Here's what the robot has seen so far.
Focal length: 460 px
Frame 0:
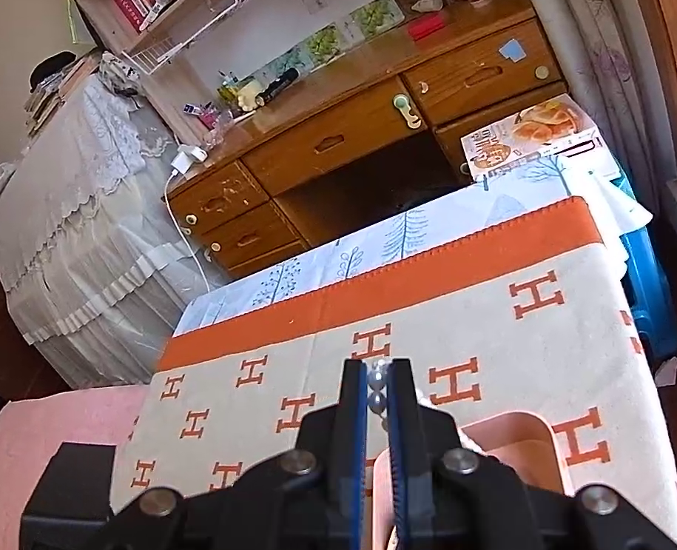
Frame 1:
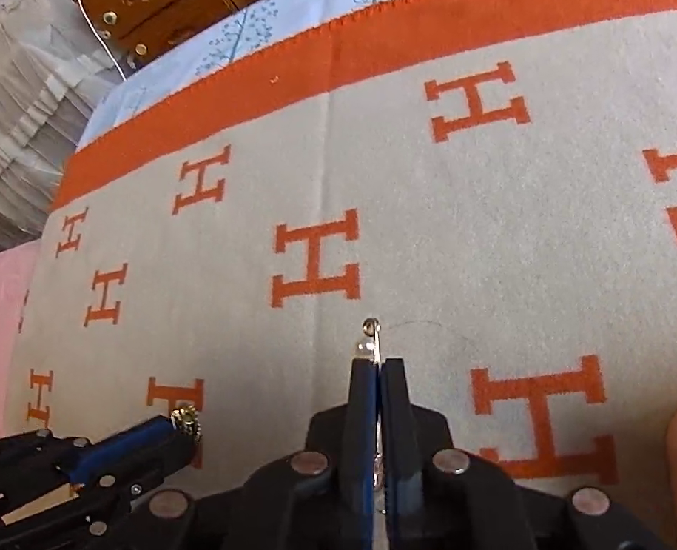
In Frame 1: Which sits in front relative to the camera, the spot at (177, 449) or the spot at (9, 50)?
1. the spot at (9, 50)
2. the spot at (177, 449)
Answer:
2. the spot at (177, 449)
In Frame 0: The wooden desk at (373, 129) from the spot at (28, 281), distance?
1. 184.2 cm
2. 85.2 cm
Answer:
1. 184.2 cm
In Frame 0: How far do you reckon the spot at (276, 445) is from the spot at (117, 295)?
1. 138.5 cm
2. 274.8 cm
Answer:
1. 138.5 cm
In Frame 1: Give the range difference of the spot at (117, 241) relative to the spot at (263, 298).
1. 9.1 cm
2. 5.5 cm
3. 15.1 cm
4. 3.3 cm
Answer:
1. 9.1 cm
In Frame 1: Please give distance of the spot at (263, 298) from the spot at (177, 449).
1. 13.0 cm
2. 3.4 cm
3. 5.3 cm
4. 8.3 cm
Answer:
4. 8.3 cm
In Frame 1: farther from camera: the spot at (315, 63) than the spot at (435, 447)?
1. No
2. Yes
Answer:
2. Yes
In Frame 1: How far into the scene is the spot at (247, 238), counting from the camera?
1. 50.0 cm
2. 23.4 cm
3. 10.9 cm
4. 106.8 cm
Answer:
2. 23.4 cm
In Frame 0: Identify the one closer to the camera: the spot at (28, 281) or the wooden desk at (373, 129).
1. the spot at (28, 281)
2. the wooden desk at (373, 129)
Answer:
2. the wooden desk at (373, 129)
